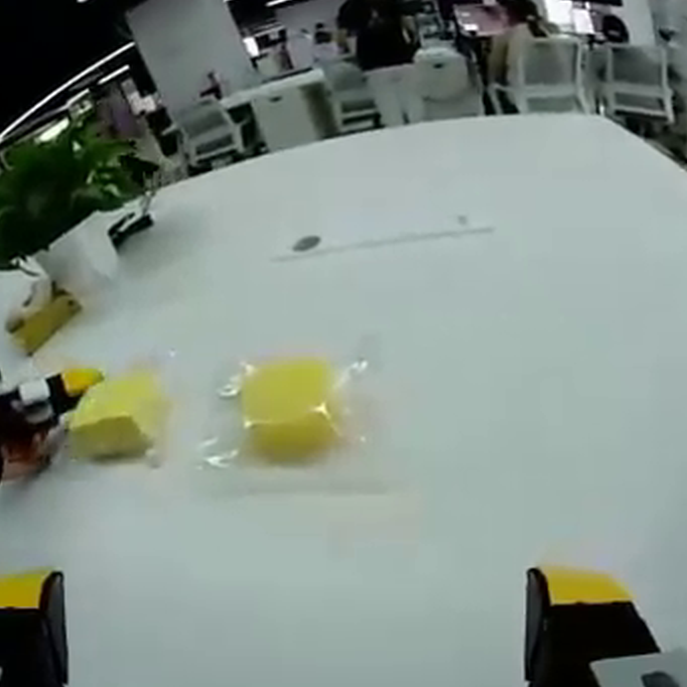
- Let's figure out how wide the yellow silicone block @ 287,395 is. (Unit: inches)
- 3 in
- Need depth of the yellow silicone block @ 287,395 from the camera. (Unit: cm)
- 32 cm
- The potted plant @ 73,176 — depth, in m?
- 0.60 m
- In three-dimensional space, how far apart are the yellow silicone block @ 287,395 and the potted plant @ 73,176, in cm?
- 60 cm
